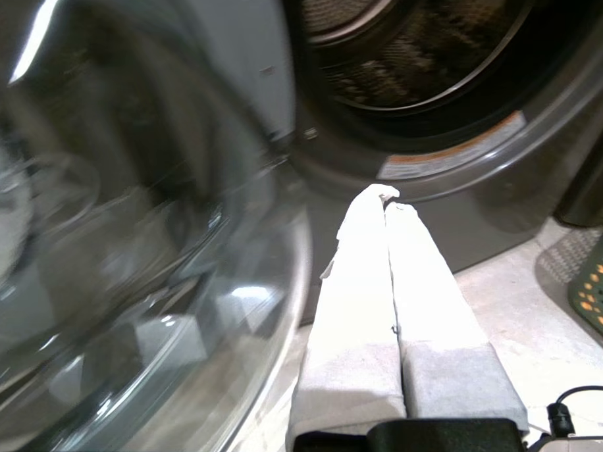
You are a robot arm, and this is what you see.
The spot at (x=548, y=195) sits 78 cm from the camera.
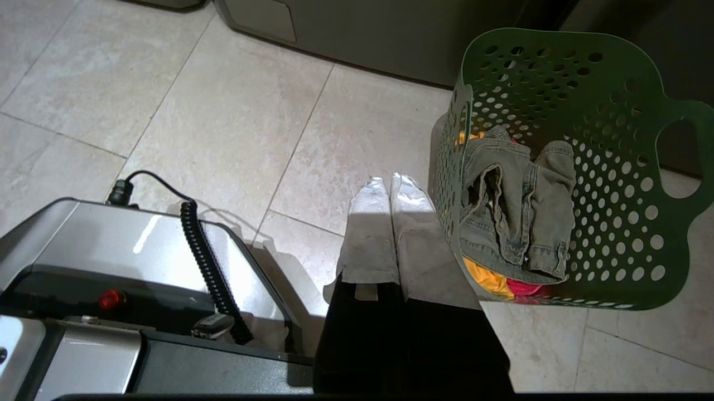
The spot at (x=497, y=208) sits 64 cm from the camera.
